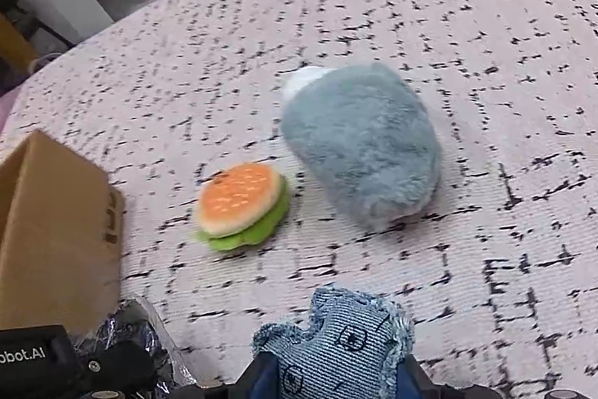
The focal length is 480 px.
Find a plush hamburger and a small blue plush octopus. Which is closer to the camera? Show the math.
Plush hamburger: pixel (242, 205), depth: about 27.7 cm
Small blue plush octopus: pixel (338, 371), depth: about 12.8 cm
Depths: 12.8 < 27.7
Answer: small blue plush octopus
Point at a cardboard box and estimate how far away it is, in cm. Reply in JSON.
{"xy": [34, 243], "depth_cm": 25.1}
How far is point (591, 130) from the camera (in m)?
0.254
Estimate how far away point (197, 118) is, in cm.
40.2
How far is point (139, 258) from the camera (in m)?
0.325
